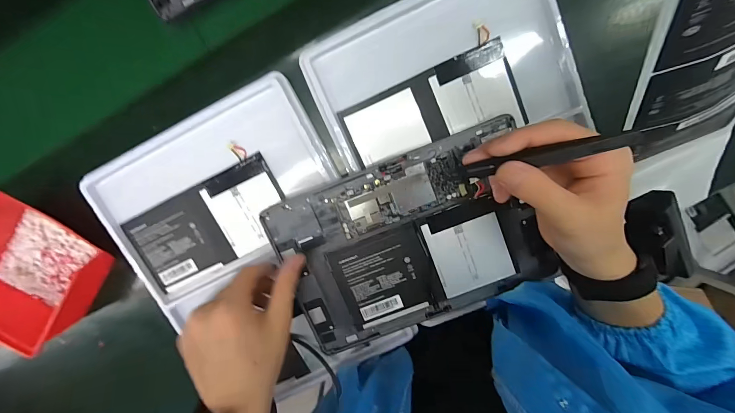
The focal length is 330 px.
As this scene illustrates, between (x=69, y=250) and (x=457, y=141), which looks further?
(x=69, y=250)

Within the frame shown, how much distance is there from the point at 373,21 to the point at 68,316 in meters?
0.442

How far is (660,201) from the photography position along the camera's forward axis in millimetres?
262

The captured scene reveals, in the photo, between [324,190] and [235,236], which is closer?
[324,190]

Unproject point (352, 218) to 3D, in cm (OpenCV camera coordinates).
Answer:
(-1.5, 1.1, 32.2)

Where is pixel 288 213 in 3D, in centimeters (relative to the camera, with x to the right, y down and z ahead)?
(-7.7, 0.7, 32.0)

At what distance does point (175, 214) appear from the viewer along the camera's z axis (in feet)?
1.153

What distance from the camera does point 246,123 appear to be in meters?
0.336

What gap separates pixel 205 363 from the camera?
10.30 inches

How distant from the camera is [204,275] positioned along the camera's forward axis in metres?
0.365

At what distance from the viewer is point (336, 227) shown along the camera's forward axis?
1.066 feet

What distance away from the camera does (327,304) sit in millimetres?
341

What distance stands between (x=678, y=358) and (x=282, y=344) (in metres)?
0.324

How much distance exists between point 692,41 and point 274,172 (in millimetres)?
316

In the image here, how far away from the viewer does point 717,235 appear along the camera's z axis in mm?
801

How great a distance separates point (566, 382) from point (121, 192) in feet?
1.405

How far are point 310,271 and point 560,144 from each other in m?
0.242

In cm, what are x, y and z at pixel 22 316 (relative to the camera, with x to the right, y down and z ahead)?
(-41.8, 13.3, 40.0)

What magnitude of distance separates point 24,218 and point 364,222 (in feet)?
1.255

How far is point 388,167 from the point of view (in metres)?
0.311

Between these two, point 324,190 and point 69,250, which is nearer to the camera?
point 324,190
